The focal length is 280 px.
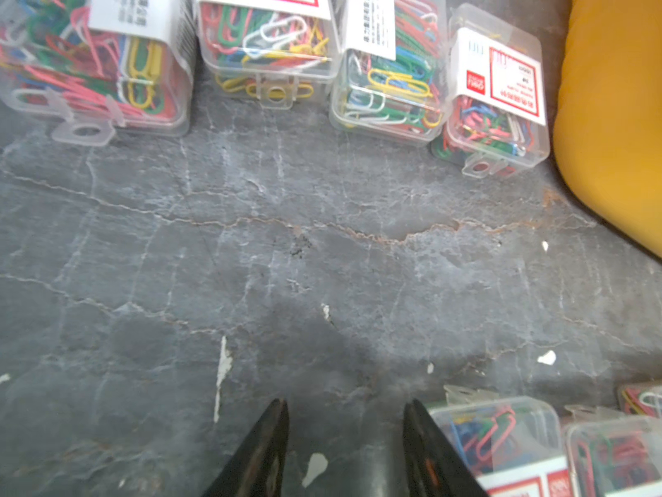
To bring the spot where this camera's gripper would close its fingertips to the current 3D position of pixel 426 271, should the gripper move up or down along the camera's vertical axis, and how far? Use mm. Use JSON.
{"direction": "up", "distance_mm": 42}

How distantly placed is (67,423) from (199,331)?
0.04m

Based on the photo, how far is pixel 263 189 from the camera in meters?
0.12

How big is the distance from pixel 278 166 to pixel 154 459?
104 millimetres

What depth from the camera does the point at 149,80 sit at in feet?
0.31

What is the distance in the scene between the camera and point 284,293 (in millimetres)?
109

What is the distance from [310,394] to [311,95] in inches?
4.50

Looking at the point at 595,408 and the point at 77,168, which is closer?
the point at 77,168

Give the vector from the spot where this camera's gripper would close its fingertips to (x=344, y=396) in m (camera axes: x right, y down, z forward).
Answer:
(-0.001, 0.001, 0.010)

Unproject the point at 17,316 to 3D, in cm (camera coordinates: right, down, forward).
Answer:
(-9.5, 1.9, 9.1)

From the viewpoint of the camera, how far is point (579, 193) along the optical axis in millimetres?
144

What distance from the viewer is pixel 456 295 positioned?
12.5cm

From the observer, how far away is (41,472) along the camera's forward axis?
84 millimetres

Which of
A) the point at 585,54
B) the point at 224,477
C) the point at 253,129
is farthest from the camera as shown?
the point at 585,54

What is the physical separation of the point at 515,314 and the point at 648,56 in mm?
116

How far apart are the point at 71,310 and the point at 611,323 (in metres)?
0.24

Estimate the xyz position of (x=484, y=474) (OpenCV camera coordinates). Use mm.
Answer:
(49, 68, 85)

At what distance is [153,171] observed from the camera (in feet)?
0.35

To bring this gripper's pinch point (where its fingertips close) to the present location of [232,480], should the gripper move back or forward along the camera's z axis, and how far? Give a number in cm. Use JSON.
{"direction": "back", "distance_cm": 3.3}

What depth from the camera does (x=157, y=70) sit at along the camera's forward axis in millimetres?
95

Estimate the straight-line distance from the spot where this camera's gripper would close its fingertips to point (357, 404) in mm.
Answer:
12

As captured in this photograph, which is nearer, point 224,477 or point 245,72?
point 224,477

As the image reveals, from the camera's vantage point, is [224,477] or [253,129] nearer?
[224,477]

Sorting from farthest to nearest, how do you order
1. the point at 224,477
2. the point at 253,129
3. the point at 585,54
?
1. the point at 585,54
2. the point at 253,129
3. the point at 224,477

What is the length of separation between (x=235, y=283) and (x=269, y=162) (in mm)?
49

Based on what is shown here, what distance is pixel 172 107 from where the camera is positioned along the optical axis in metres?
0.10

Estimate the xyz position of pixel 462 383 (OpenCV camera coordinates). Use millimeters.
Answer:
(57, 54, 116)
